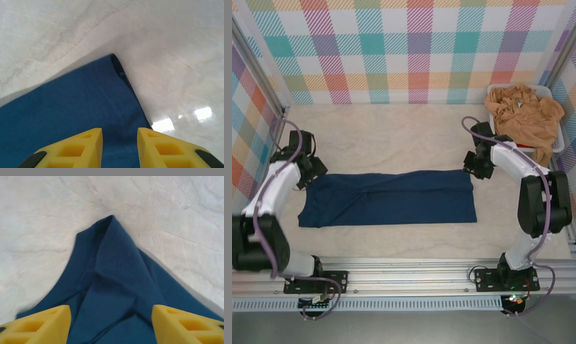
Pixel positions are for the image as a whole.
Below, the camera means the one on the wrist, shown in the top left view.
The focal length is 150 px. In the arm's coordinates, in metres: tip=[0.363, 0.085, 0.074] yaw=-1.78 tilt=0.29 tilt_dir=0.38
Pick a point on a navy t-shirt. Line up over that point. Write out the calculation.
Navy t-shirt: at (67, 109)
Where the gripper would land: (128, 101)
Error right in the image ≈ -0.070 m
Error up in the image ≈ -0.013 m
Image right, in the arm's axes = (cos(yaw), sin(yaw)) = (cos(-1.78), sin(-1.78)) = (-0.208, -0.978)
Image up, in the arm's axes = (-sin(yaw), cos(yaw)) = (0.978, -0.208)
Move = error right × image right + error up × image up = -0.070 × (-0.208, -0.978) + (-0.013) × (0.978, -0.208) = (0.002, 0.071) m
New position = tip + move = (0.363, 0.085) + (0.002, 0.071) = (0.365, 0.156) m
Distance to move = √(0.002² + 0.071²) = 0.071 m
Already lined up (within 0.02 m)? 0.071 ≥ 0.02, so no
